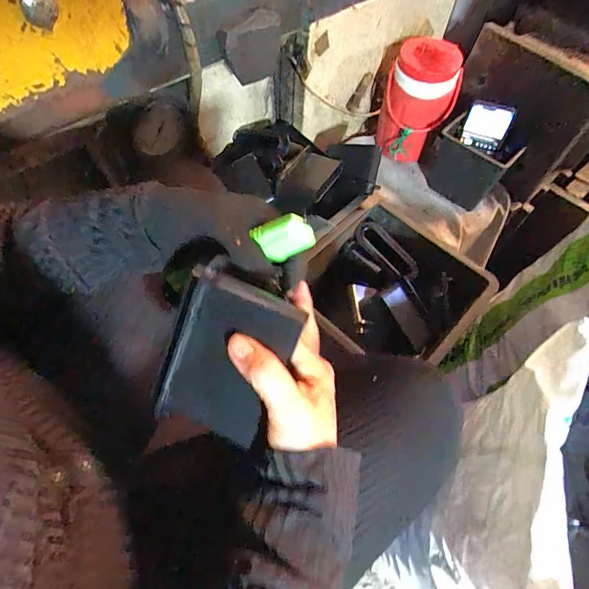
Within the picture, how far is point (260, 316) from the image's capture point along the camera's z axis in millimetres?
335

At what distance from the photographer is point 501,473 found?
0.37 metres

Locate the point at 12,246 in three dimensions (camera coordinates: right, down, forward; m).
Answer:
(-0.221, -0.038, 0.307)

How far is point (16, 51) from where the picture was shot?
346mm

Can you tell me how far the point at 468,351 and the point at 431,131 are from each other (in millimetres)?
461

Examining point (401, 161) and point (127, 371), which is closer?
point (127, 371)

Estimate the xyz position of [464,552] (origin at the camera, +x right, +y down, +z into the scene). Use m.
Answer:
(0.179, 0.270, 0.412)

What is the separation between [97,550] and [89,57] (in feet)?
1.41

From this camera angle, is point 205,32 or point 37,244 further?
point 205,32

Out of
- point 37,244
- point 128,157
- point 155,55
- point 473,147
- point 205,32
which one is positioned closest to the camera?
point 37,244

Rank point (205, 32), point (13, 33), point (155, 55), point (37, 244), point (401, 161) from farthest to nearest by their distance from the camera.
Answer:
1. point (401, 161)
2. point (205, 32)
3. point (155, 55)
4. point (13, 33)
5. point (37, 244)

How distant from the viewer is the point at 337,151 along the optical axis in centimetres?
73.9

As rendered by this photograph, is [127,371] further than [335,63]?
No

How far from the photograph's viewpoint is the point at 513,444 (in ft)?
1.20

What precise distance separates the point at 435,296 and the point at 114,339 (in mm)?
448

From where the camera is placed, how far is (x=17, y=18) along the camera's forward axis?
0.33 m

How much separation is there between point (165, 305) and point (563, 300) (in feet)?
1.96

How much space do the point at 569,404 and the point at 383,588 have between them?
27.14 inches

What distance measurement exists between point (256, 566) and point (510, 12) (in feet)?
3.91

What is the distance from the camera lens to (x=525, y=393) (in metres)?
0.38

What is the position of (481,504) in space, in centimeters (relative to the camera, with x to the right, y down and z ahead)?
(19.1, 21.5, 40.2)

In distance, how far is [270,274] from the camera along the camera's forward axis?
285 millimetres

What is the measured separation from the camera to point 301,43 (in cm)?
61.5
